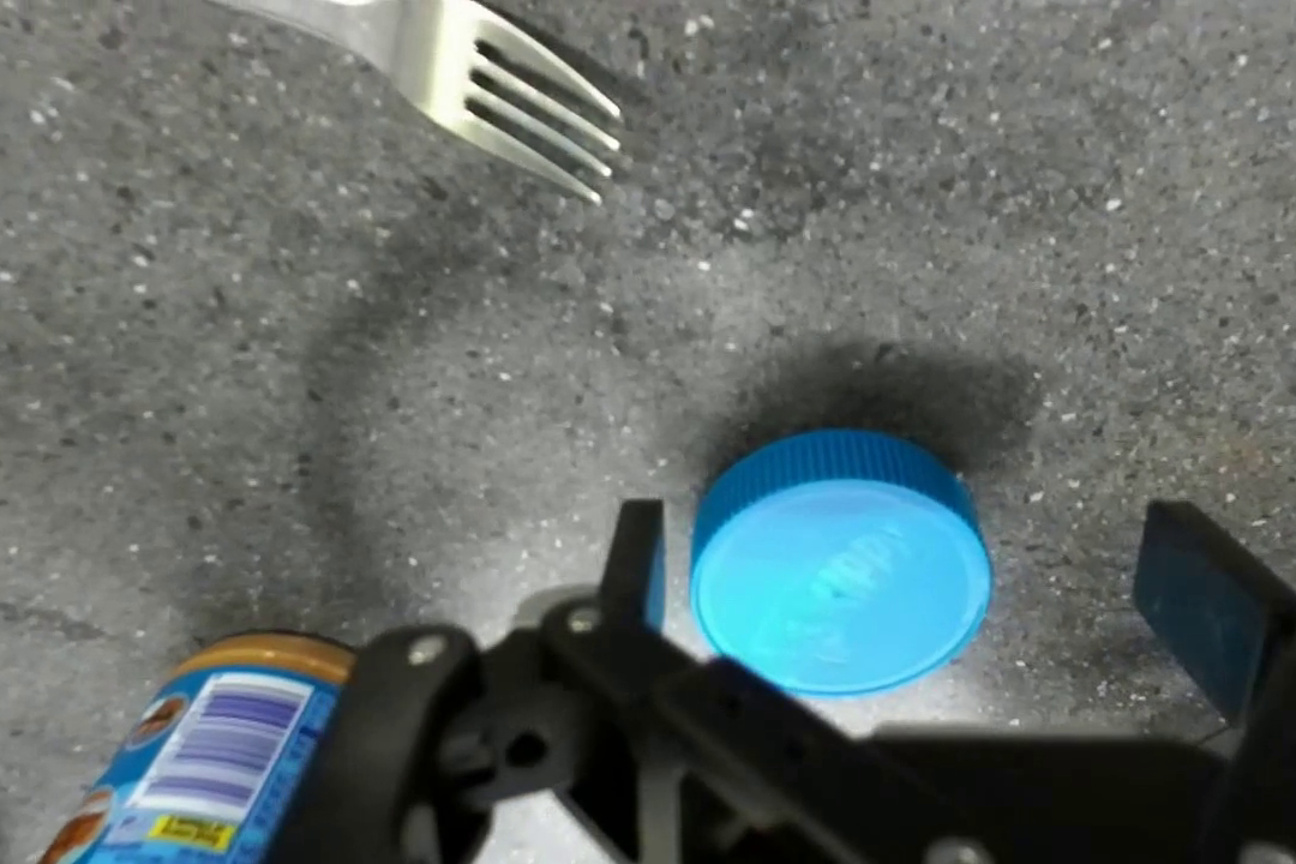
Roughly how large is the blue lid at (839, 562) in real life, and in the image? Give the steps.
Real size ≈ 6.5 cm
Edge pixels: (693, 562), (989, 562)
Size in pixels = 989 − 693 = 296 px
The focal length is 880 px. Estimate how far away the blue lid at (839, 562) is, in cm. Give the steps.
Depth = focal length × real size ÷ size in pixels = 880 × 6.5 ÷ 296 = 19.3 cm
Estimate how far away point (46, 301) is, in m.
0.186
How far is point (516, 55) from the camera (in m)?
0.154
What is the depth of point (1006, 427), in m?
0.203
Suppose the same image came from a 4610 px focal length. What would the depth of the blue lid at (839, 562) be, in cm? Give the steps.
Depth = focal length × real size ÷ size in pixels = 4610 × 6.5 ÷ 296 = 101.2 cm
